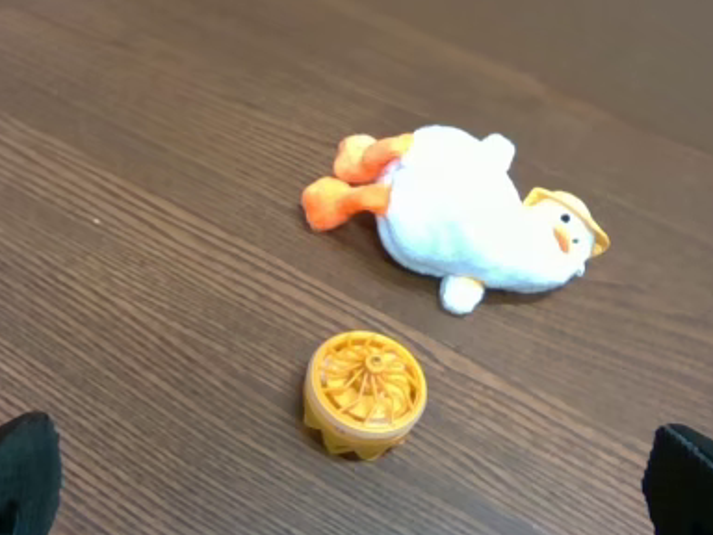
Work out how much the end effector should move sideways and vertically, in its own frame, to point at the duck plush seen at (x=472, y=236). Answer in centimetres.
5.9 centimeters to the right, 6.6 centimeters down
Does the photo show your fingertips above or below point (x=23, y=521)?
above
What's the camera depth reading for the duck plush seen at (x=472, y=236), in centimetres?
approx. 30.9 centimeters
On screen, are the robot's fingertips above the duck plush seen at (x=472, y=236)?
no
